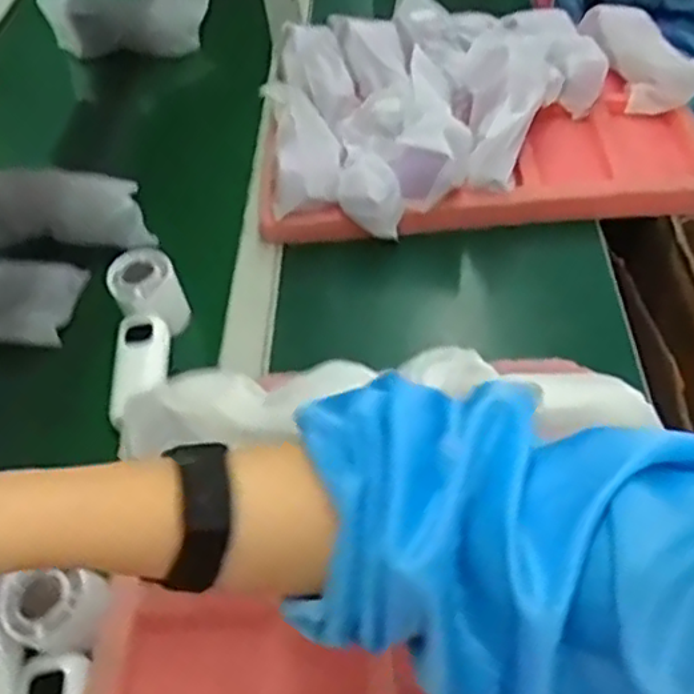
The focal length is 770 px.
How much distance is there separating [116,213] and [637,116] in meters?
0.530

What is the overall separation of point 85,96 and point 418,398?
3.063 ft

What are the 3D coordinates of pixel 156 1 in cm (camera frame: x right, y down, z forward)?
(-22.2, -40.3, 96.8)

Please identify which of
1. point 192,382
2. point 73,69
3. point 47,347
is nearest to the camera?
point 192,382

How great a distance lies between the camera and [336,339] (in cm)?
74.7

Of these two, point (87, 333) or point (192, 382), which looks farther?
point (87, 333)

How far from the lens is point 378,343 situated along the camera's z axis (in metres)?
0.739

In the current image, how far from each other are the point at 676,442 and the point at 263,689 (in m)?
0.262

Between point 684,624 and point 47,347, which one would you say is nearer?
point 684,624

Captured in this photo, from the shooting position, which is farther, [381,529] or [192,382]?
[192,382]

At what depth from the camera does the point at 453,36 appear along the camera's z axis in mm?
843

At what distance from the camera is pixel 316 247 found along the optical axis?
74.5cm

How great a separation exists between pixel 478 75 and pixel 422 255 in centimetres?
18.9

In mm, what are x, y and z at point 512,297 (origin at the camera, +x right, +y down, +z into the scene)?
(147, -43, 684)

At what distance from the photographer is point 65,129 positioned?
1.094m

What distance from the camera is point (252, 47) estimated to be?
4.769ft

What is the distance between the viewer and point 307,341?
751 millimetres

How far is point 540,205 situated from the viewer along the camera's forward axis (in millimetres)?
719

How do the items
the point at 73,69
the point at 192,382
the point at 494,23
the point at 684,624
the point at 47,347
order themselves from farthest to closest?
the point at 73,69 → the point at 494,23 → the point at 47,347 → the point at 192,382 → the point at 684,624

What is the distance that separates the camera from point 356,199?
2.258ft

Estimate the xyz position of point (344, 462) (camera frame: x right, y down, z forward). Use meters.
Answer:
(-0.001, 0.048, 0.318)

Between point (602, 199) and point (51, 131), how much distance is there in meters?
0.723

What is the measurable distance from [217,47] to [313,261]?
2.992 ft
